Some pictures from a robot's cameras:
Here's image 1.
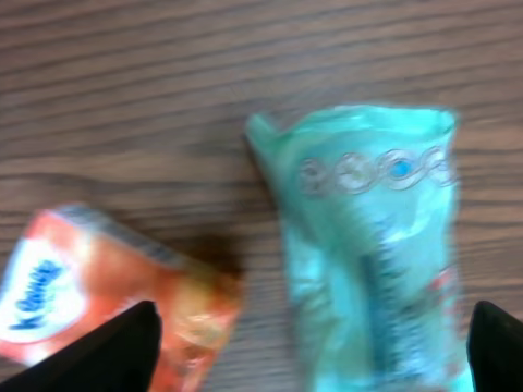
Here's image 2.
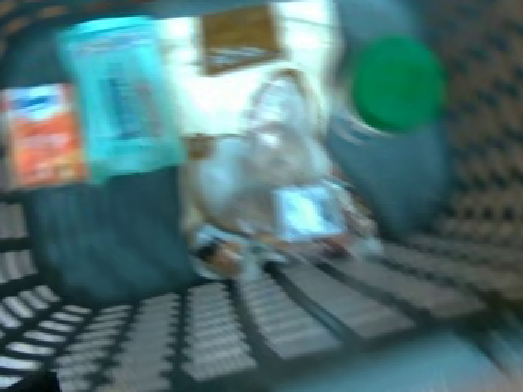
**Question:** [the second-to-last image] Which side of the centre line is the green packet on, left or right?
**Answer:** right

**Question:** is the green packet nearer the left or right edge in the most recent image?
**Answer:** left

